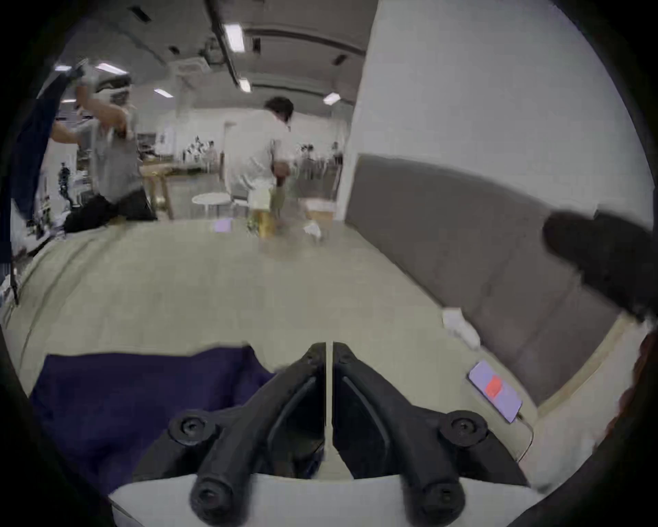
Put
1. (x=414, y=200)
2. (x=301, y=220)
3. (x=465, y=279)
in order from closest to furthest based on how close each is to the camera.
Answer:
(x=465, y=279)
(x=414, y=200)
(x=301, y=220)

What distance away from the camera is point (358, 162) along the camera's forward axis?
2.755 feet

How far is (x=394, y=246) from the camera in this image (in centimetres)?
66.7

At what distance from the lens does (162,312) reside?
276 mm

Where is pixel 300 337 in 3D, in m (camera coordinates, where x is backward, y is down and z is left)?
(-0.312, 0.124, 0.050)

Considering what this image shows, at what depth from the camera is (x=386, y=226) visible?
0.702m

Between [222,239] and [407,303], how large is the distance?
559 mm

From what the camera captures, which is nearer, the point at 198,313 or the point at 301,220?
the point at 198,313

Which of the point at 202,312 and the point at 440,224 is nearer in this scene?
the point at 202,312

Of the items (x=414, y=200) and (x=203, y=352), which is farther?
(x=414, y=200)

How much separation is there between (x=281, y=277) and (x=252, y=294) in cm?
8.6

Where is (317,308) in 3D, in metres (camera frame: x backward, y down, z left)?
(-0.380, 0.088, 0.024)

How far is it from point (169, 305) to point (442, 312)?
615 mm

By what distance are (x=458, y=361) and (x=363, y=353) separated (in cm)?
20.3

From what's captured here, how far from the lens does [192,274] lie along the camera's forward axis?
0.385 m

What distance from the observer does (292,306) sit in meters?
0.370

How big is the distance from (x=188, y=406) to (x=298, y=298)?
28.4 centimetres

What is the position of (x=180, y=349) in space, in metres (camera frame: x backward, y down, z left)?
(-0.232, 0.136, 0.238)

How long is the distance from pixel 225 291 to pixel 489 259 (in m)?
0.590

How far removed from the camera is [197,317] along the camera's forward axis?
0.294 metres

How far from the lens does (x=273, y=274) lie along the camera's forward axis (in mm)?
448

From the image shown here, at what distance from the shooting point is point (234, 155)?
96.5 cm

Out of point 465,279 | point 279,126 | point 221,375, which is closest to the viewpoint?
point 221,375
